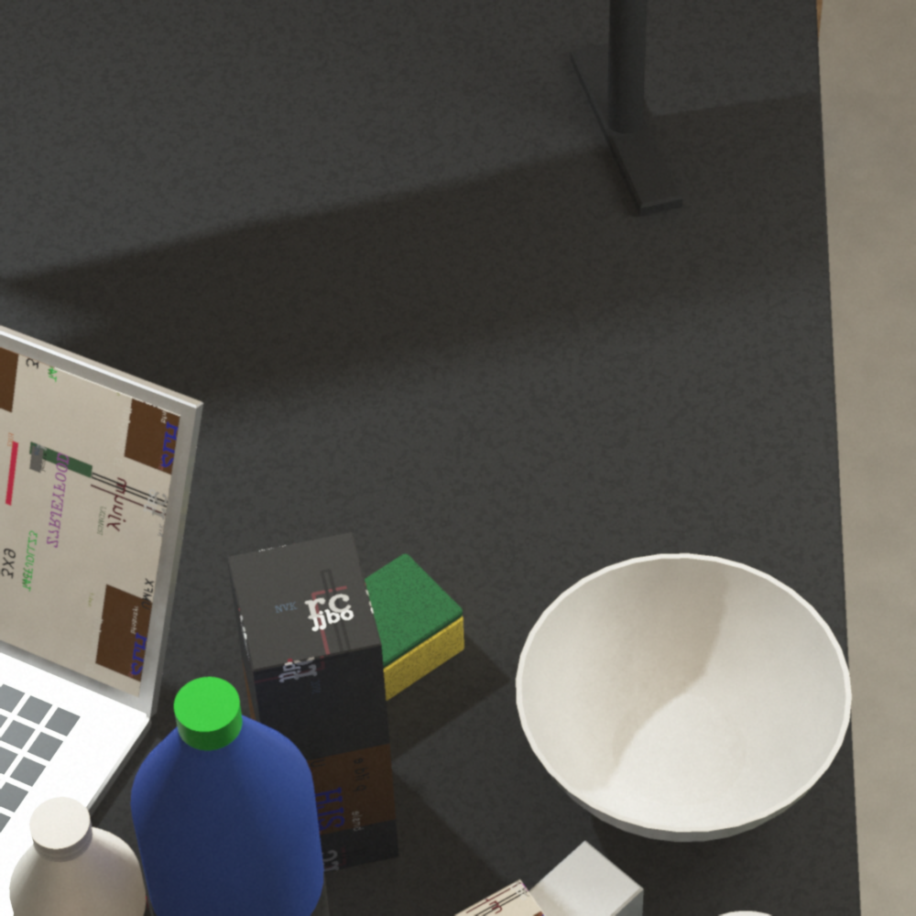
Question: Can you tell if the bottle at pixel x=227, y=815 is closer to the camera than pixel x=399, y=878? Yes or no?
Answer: yes

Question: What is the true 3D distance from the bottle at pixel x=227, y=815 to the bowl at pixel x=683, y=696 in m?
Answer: approximately 0.42 m

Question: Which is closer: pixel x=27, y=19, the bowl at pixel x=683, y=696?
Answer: the bowl at pixel x=683, y=696

